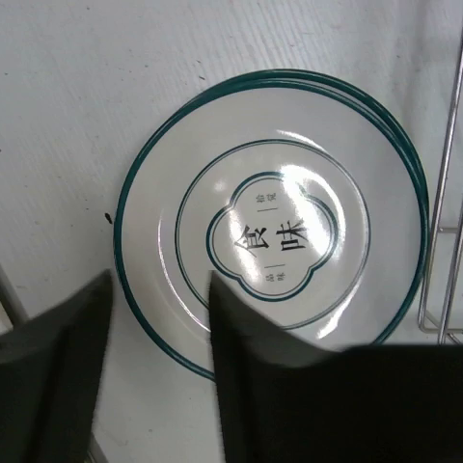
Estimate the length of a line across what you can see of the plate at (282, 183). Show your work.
Real span ~ 20.1 cm
Edges: (114, 249), (426, 184)
Span in pixels = sqrt((426 - 114)**2 + (249 - 184)**2) = 319 px
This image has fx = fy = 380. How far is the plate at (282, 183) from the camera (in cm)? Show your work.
Distance = focal length * real span / span in pixels = 380 * 20.1 / 319 = 23.9 cm
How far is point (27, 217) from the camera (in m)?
0.246
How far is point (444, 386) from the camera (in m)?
0.031
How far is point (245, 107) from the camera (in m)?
0.229
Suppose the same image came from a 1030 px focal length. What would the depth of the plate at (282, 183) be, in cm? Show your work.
Distance = focal length * real span / span in pixels = 1030 * 20.1 / 319 = 64.9 cm
